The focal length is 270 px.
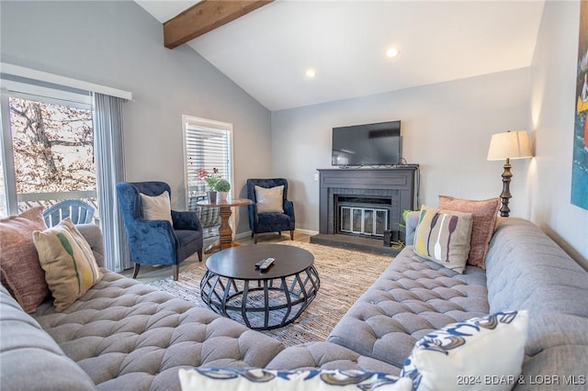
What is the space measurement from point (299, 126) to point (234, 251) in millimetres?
3249

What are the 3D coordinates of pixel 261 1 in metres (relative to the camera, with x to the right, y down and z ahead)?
(-0.34, -2.01, 2.75)

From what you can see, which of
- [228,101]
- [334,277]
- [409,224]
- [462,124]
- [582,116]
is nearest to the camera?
[582,116]

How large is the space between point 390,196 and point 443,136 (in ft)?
3.58

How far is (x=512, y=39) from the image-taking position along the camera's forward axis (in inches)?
113

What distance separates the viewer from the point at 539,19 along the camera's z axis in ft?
8.50

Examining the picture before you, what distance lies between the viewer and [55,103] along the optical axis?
271 cm

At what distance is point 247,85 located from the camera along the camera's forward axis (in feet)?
15.1

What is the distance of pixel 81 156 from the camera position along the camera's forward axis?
294 cm

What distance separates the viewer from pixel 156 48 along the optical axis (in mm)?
3453

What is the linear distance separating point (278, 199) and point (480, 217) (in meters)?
3.15

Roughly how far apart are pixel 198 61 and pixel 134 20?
36.6 inches

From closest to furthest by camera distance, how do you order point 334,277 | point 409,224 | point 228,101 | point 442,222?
1. point 442,222
2. point 409,224
3. point 334,277
4. point 228,101

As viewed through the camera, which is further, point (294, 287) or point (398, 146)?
point (398, 146)

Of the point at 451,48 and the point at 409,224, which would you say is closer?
the point at 409,224

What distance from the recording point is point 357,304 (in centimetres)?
139

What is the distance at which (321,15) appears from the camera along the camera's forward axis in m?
3.07

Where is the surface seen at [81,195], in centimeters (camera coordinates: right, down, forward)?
(-233, 1, 292)

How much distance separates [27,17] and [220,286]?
3.03m

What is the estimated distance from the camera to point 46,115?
8.81 feet

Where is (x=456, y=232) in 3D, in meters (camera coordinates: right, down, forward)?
(1.13, 0.26, 1.86)

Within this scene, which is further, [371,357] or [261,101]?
[261,101]

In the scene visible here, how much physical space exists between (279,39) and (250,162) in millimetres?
2135
